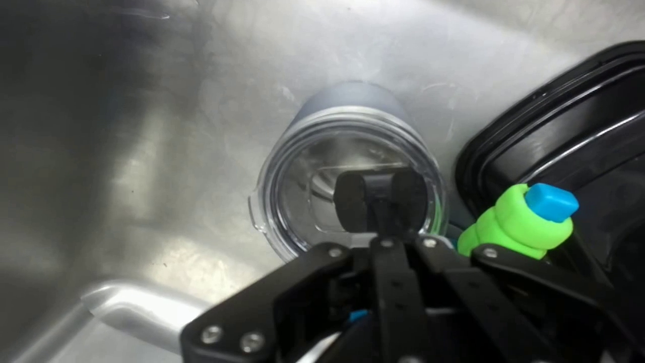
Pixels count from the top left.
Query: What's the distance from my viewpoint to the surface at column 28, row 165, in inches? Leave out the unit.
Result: 8.5
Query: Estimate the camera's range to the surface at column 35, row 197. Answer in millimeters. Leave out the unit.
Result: 231
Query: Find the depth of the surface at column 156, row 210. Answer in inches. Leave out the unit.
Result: 12.4
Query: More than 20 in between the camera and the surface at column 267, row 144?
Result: No
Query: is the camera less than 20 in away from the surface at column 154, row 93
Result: Yes
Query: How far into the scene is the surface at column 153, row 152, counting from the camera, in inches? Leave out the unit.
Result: 11.5
